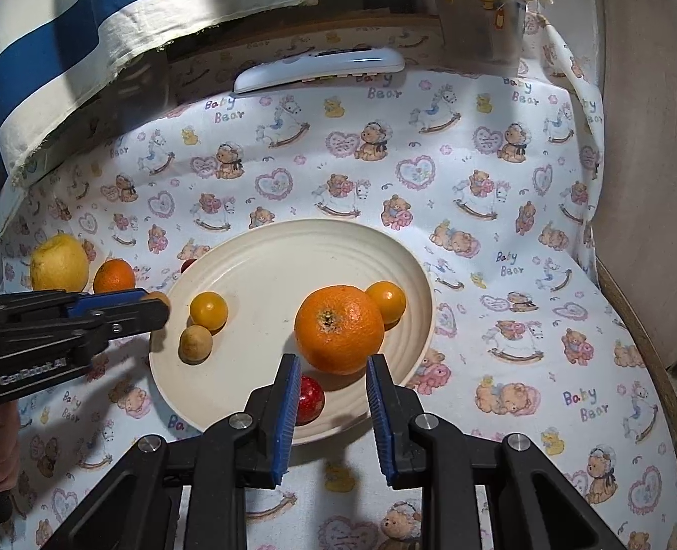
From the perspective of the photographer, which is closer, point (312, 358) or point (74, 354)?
point (74, 354)

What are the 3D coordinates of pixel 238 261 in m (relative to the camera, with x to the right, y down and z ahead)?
(-0.087, -0.012, 0.257)

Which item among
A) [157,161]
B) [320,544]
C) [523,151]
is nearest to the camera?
[320,544]

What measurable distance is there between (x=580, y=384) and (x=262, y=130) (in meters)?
0.32

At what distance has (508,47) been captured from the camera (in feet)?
0.61

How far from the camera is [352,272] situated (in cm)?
24.0

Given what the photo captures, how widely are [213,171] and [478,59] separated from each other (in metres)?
0.27

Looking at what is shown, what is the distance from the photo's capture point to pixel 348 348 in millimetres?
153

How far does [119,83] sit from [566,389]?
1.514ft

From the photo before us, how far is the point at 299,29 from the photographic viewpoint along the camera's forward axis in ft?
0.93

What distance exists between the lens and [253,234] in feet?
0.87

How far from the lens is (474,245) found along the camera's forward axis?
0.27 m

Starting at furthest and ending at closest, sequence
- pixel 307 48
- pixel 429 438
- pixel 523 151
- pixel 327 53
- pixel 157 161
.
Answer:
pixel 307 48 → pixel 157 161 → pixel 523 151 → pixel 327 53 → pixel 429 438

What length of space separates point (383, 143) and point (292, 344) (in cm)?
18.4

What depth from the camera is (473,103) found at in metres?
0.22

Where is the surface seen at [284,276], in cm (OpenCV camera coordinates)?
(-4.4, 0.1, 24.6)

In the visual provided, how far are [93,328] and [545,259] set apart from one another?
1.235 feet

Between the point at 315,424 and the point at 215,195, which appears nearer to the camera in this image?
the point at 315,424

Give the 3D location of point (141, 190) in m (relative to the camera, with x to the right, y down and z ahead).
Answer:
(-0.213, -0.093, 0.276)

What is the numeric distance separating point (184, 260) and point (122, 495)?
11.31 inches

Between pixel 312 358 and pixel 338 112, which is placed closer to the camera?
pixel 312 358

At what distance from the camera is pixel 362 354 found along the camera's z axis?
0.512 ft

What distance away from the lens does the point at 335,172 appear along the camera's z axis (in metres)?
0.27
